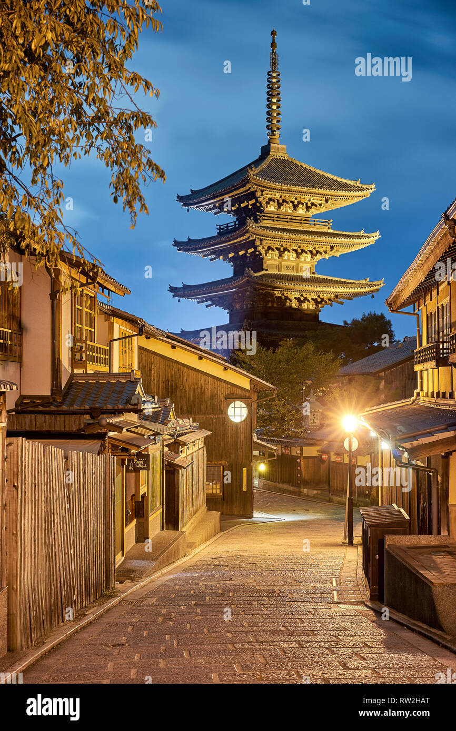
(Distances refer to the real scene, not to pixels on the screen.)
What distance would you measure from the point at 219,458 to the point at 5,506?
68.7ft

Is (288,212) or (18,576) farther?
(288,212)

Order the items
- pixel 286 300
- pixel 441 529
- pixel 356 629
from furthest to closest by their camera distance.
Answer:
pixel 286 300
pixel 441 529
pixel 356 629

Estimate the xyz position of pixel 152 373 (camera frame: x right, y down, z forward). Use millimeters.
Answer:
(-3382, 365, 26094)

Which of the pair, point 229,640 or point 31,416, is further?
point 31,416

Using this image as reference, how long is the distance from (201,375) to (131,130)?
19066mm

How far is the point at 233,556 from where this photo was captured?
45.1 ft

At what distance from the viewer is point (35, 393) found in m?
13.6

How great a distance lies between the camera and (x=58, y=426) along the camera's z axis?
12.9 m

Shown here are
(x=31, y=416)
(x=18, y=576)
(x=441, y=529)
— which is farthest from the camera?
(x=31, y=416)

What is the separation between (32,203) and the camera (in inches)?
292

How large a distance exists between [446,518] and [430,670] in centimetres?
586

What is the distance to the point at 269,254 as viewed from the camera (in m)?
47.8

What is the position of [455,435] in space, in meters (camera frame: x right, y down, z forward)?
(3.74, 1.16, 9.60)

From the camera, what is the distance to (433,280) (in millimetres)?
13570

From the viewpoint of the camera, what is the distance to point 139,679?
4.68 metres

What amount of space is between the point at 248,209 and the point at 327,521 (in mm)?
32174

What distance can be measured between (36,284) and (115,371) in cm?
729

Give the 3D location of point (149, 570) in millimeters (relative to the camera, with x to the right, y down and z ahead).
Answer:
(-1502, 3949, 11195)

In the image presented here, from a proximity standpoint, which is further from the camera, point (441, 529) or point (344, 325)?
point (344, 325)

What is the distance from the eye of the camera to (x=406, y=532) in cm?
982

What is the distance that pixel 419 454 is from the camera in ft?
31.7

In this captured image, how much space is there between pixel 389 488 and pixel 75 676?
1317 cm
